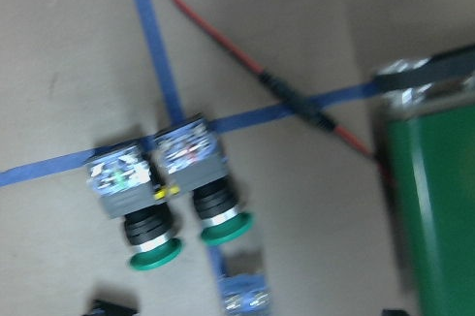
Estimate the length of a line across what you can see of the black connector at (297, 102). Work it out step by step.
Real size ≈ 5.9 cm
Opposite edges: (260, 75), (334, 129)
Apparent size = √((334 − 260)² + (129 − 75)²) = 92 px
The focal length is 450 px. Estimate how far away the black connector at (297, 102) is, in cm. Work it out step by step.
Depth = focal length × real size / apparent size = 450 × 5.9 / 92 = 28.9 cm
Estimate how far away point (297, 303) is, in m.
0.328
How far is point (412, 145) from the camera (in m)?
0.230
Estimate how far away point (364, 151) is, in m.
0.300
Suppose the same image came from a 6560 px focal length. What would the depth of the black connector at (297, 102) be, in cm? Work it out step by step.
Depth = focal length × real size / apparent size = 6560 × 5.9 / 92 = 420.7 cm
